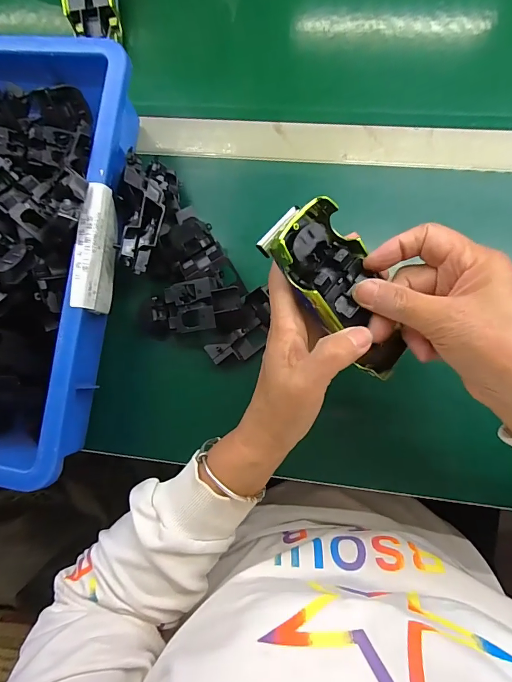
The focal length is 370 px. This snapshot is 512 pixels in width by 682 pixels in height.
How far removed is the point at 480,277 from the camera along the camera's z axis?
21.5cm

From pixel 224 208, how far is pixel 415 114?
250 mm

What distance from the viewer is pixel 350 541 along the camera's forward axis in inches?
12.07

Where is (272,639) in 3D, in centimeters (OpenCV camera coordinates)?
(0.9, 16.4, 20.5)

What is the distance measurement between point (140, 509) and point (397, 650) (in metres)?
0.18

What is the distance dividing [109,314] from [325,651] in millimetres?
301

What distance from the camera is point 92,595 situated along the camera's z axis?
269 mm

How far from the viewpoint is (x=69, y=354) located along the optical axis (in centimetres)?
28.7

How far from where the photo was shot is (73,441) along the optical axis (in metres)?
0.32

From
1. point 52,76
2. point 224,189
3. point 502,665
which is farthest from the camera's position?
point 224,189

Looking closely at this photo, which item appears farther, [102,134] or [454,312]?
[102,134]

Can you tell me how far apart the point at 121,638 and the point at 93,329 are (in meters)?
0.23

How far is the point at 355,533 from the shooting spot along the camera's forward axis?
12.57 inches

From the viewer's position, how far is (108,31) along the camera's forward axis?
0.40 meters

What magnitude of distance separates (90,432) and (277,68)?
42.3 centimetres

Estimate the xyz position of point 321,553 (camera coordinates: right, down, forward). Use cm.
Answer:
(5.2, 17.0, 30.0)

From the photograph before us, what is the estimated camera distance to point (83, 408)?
33.7 centimetres

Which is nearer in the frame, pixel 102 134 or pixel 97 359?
pixel 102 134

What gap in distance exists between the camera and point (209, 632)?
0.688 feet

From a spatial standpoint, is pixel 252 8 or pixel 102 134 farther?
pixel 252 8

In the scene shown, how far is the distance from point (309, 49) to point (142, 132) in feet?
0.66

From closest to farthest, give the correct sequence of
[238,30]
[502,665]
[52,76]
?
[502,665] → [52,76] → [238,30]

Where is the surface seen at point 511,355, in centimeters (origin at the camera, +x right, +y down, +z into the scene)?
(13.5, 0.7, 19.8)
